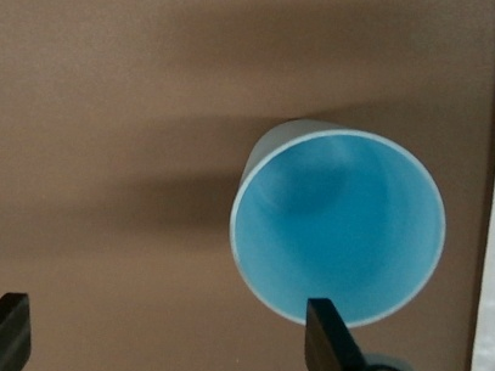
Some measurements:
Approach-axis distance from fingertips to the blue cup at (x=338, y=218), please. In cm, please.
8.1 centimeters
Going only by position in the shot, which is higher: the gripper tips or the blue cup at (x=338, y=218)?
the blue cup at (x=338, y=218)
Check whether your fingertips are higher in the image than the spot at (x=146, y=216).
no
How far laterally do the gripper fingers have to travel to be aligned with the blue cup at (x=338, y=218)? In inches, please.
right: 3.3 inches
